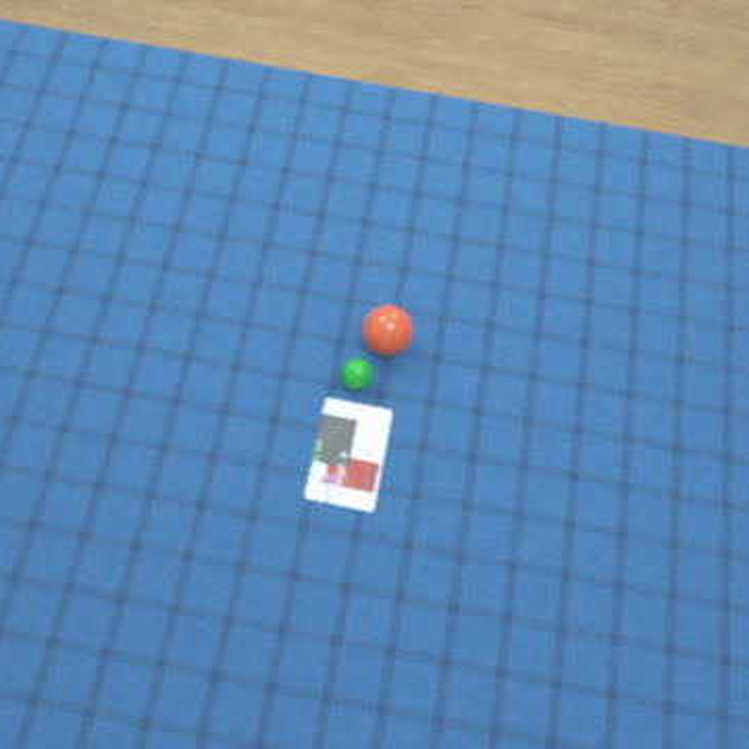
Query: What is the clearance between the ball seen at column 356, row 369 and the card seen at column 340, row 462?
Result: 11 mm
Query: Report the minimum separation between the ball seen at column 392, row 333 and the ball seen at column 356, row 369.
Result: 13 mm
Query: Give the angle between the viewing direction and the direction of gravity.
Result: 26 deg
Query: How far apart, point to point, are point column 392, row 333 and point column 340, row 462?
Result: 111 mm
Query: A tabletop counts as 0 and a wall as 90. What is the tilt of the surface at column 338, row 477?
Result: 0 deg
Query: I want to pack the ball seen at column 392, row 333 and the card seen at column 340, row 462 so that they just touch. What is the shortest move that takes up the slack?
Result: 44 mm
